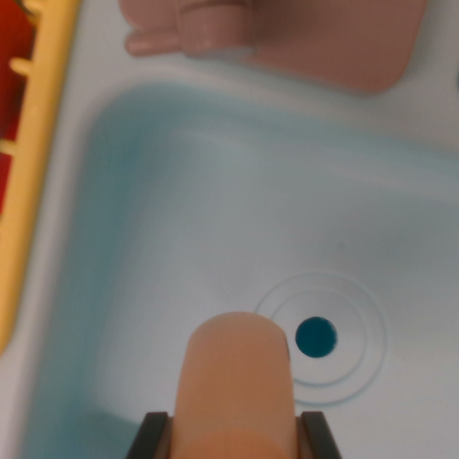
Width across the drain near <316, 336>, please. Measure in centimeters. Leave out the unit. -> 1.8
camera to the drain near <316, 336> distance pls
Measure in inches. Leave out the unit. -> 10.2
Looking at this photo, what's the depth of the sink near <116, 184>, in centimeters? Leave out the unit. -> 23.0
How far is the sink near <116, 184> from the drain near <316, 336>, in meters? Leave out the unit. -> 0.107
